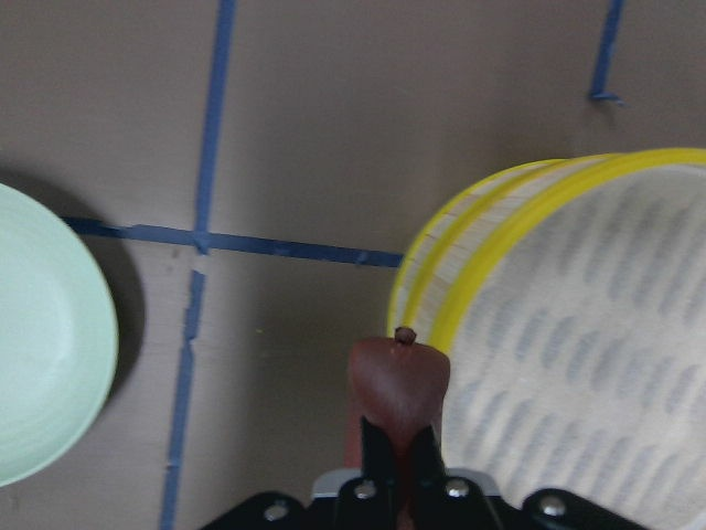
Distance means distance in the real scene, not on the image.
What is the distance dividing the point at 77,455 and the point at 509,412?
287 millimetres

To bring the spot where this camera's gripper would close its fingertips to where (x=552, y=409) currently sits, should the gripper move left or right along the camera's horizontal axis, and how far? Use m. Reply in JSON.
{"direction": "right", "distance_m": 0.094}

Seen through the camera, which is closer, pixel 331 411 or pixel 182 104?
pixel 182 104

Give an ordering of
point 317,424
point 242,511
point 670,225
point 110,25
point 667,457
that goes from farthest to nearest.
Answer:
point 317,424
point 110,25
point 667,457
point 670,225
point 242,511

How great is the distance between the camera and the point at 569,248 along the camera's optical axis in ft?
0.854

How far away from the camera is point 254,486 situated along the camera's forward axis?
363 millimetres

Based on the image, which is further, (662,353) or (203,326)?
(203,326)

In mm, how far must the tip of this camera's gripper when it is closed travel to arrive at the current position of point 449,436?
121

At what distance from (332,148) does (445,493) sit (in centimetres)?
25.6

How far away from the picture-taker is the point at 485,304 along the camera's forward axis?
26.0 cm

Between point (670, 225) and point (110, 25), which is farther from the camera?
point (110, 25)

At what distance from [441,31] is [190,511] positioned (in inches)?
14.50

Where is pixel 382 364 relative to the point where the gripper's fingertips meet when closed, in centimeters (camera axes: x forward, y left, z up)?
(-0.7, 0.5, 2.8)

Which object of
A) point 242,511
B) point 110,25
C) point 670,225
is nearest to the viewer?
point 242,511

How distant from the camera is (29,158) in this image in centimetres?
31.9

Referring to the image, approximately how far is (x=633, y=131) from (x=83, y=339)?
0.389 metres

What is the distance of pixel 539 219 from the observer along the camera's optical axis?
0.742 ft

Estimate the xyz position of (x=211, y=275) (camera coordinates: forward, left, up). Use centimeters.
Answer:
(33.8, 9.6, -0.6)

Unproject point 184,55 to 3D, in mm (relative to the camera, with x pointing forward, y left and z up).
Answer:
(318, 106, 131)

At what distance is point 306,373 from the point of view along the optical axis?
13.94 inches

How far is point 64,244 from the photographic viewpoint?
1.029 feet

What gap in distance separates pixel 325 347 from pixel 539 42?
247 mm

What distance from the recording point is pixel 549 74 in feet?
1.106

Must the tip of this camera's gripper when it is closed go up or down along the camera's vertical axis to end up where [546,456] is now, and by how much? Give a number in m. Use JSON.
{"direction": "down", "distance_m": 0.047}

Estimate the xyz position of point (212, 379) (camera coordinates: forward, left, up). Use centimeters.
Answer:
(34.9, 9.8, -7.6)

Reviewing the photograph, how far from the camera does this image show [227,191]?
33.2cm

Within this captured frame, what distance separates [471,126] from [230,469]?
0.945ft
